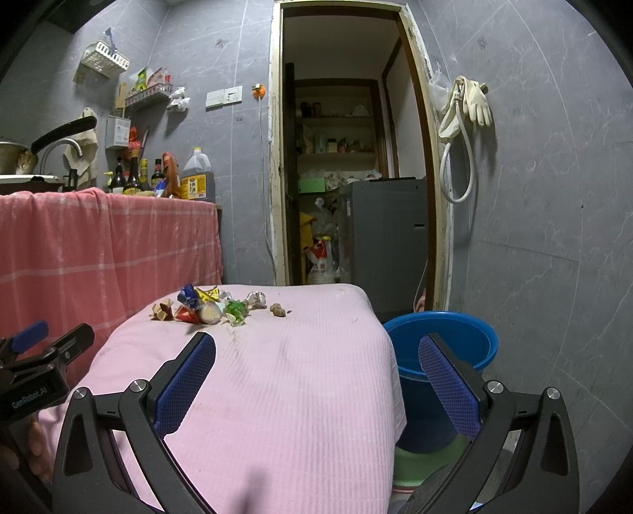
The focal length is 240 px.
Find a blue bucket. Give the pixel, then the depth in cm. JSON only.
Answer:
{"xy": [463, 337], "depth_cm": 48.1}

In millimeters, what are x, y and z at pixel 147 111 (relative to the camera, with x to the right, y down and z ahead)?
(-838, -768, 828)

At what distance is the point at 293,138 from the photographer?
169.9cm

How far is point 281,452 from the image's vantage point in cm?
14.2

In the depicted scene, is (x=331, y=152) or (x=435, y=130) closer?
(x=435, y=130)

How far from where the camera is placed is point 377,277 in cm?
134.9

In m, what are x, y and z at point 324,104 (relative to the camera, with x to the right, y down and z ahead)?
(0.104, -1.543, 2.003)

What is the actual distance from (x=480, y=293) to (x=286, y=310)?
0.855 meters

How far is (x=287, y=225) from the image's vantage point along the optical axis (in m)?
1.041

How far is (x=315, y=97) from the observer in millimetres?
1988

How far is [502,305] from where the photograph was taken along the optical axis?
0.688 m

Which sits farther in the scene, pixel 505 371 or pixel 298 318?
pixel 505 371

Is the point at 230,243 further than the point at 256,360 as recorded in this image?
Yes

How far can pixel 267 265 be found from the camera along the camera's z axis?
3.179ft

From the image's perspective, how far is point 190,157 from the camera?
0.883 metres

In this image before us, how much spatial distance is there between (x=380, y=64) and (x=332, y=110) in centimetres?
68.4

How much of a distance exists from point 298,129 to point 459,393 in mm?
2357

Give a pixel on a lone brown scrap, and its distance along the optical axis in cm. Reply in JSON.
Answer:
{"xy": [278, 309], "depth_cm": 38.9}

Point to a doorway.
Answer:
(348, 178)

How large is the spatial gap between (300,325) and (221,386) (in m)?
0.159
